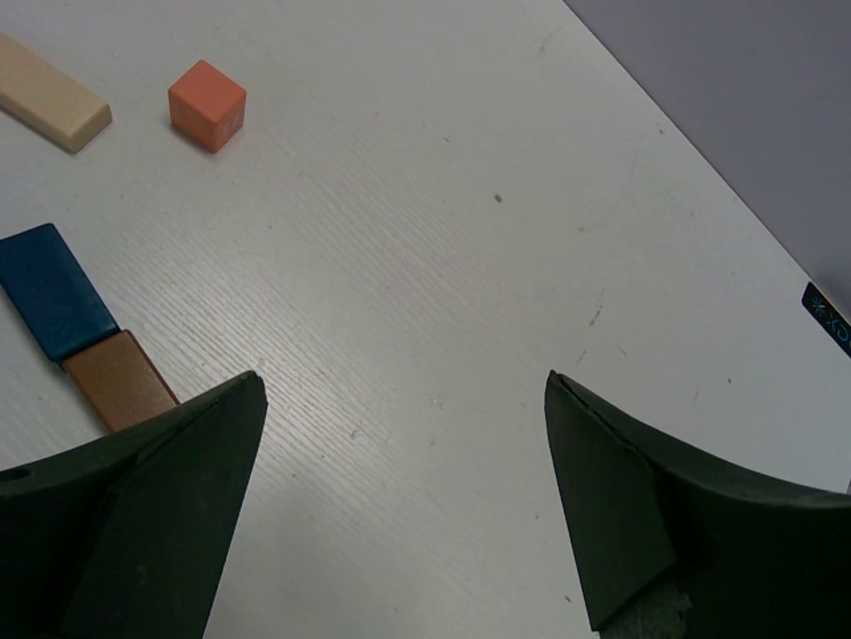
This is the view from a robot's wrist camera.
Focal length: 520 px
Q: If the gripper closed right now aiming at the pale tan block at pixel (x=36, y=92), on which side of the pale tan block at pixel (x=36, y=92), from the camera's view, would the gripper close, right or left?
A: Right
Q: In an unaltered print of this photo, which half, left or right, should you tell a friend to check for the pale tan block at pixel (x=36, y=92)?
A: Left
